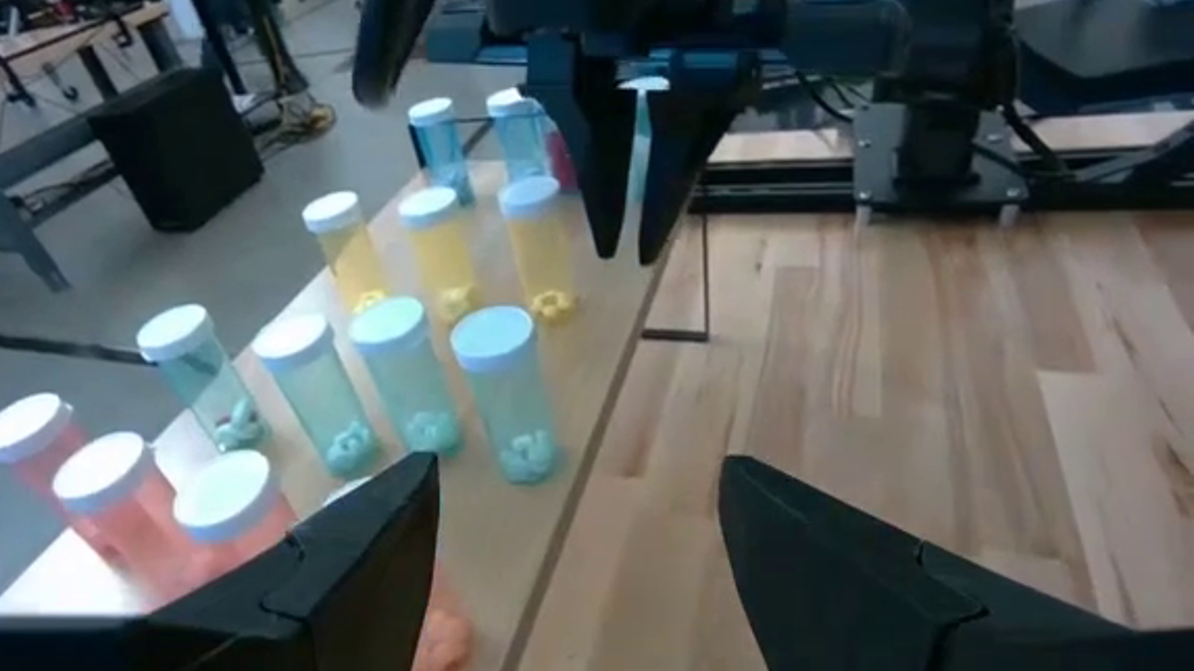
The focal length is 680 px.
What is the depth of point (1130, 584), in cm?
30.8
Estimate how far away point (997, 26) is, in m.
0.487
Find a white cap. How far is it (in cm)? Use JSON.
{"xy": [30, 424], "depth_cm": 22.1}
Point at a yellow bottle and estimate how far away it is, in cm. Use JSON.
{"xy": [428, 209], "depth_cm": 28.8}
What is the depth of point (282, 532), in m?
0.181
